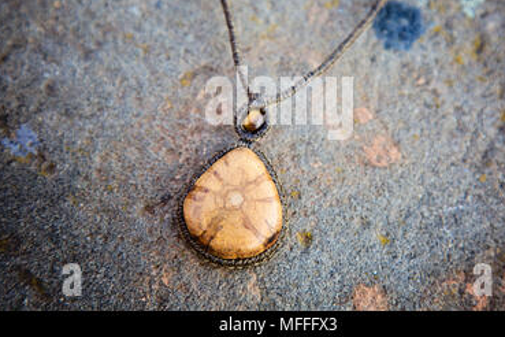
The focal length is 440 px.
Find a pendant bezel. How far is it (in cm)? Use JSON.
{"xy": [205, 250], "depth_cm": 14.8}
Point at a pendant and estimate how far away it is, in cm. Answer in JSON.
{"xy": [236, 202], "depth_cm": 14.7}
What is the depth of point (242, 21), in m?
0.18
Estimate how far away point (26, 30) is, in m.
0.17
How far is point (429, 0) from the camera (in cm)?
18.8
